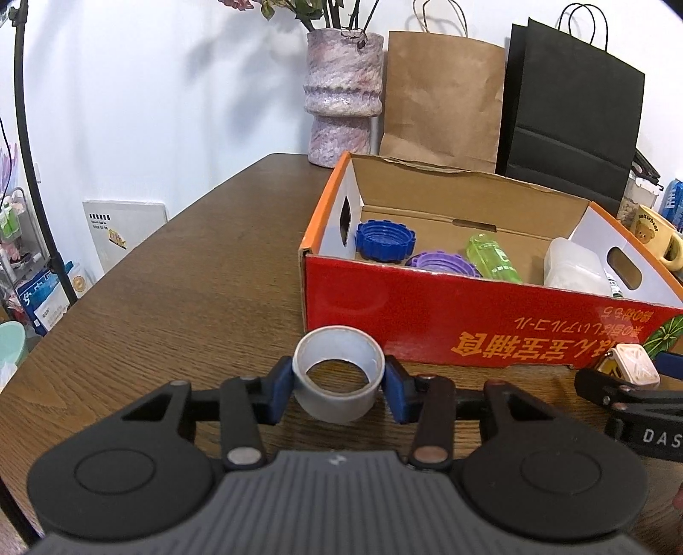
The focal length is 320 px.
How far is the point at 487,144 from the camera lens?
1.534 ft

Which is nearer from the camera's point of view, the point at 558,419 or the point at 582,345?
the point at 558,419

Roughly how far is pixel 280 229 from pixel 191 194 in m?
0.552

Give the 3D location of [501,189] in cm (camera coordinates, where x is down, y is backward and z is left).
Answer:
(-11.4, -33.6, -19.5)

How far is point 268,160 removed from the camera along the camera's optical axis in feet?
1.838

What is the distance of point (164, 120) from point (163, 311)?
2.194ft

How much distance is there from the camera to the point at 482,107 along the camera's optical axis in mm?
439

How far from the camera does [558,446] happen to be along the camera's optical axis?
5.3cm

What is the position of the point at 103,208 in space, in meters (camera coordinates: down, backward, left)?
(-0.252, -0.824, 0.783)

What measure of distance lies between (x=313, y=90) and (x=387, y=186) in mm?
237

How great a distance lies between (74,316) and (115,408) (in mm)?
116

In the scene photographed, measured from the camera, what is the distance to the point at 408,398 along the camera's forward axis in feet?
0.338

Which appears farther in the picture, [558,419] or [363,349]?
[363,349]

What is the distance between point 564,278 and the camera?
218 millimetres

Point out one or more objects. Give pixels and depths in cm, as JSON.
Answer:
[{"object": "white tape roll", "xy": [339, 374], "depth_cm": 18.5}, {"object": "red cardboard box", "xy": [491, 329], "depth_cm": 16.6}]

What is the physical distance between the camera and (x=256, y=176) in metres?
0.476

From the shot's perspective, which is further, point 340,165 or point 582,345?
point 340,165

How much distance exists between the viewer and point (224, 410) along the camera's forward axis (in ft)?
0.259
